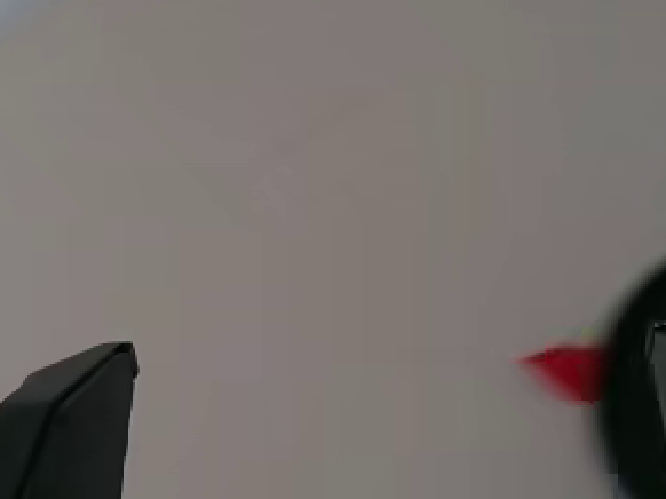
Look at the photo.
camera-to-surface at x=463, y=314 distance: 36.5 cm
the surface at x=197, y=264 observed depth: 42.1 cm
the surface at x=207, y=195 z-depth: 45.1 cm
distance from camera to the surface at x=577, y=138: 41.0 cm
the surface at x=637, y=410 z distance from camera: 31.3 cm
the surface at x=236, y=218 camera range: 43.5 cm
the surface at x=465, y=168 camera depth: 41.7 cm
